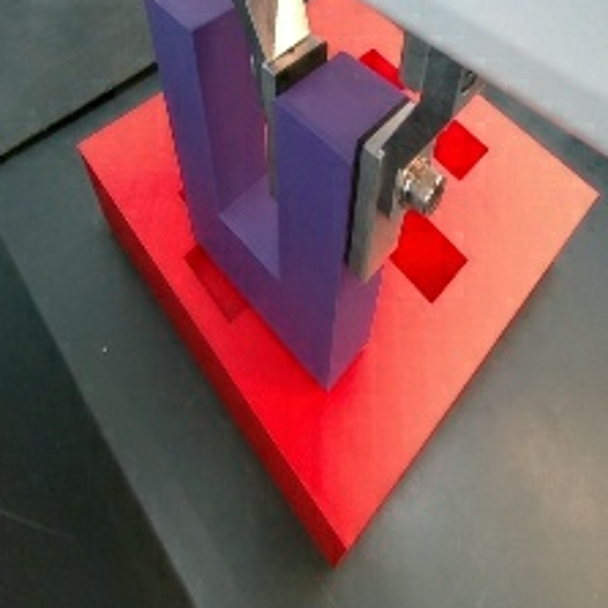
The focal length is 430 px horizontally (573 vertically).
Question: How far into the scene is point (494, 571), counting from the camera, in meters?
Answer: 0.220

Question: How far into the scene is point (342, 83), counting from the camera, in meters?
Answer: 0.132

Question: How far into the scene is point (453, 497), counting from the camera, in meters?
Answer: 0.235

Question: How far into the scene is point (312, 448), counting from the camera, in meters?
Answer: 0.188

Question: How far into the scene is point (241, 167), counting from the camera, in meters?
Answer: 0.195

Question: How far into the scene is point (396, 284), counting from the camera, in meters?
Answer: 0.226

